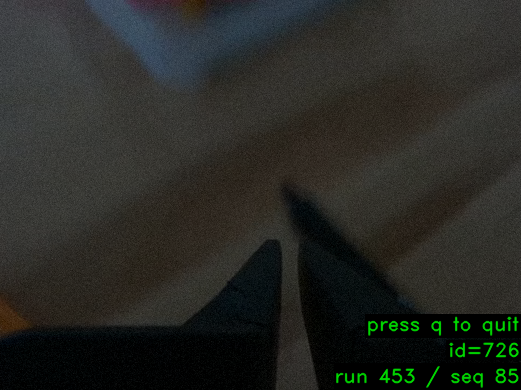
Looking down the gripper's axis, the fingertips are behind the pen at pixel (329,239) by 3 cm.
